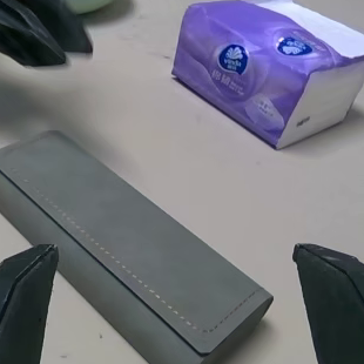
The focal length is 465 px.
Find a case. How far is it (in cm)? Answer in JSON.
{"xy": [122, 253], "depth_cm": 20.3}
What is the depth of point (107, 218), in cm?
21.7
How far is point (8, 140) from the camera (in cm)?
29.3
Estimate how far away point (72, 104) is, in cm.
33.8
